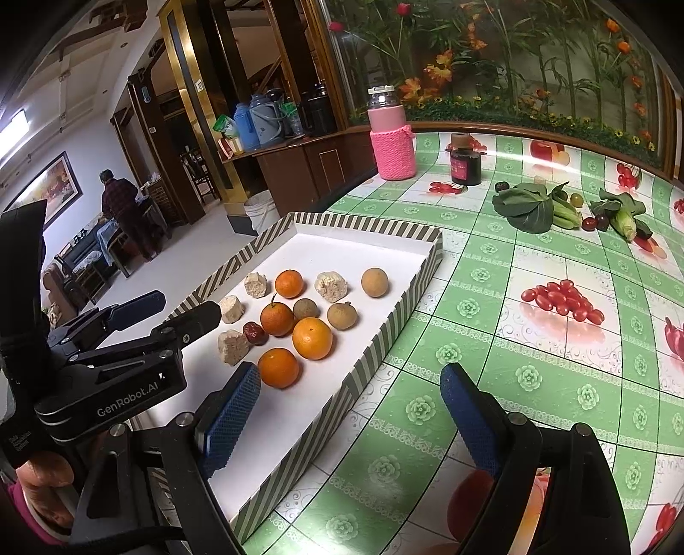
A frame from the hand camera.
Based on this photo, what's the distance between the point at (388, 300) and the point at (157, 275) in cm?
292.1 centimetres.
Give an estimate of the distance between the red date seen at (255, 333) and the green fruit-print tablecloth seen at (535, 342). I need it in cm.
24.8 centimetres.
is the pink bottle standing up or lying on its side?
The pink bottle is standing upright.
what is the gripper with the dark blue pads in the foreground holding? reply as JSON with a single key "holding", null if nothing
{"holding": null}
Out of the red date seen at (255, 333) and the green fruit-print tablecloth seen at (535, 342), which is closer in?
The green fruit-print tablecloth.
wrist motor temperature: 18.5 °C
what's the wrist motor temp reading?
The wrist motor temperature reads 18.5 °C.
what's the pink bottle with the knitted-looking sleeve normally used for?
holding drinks
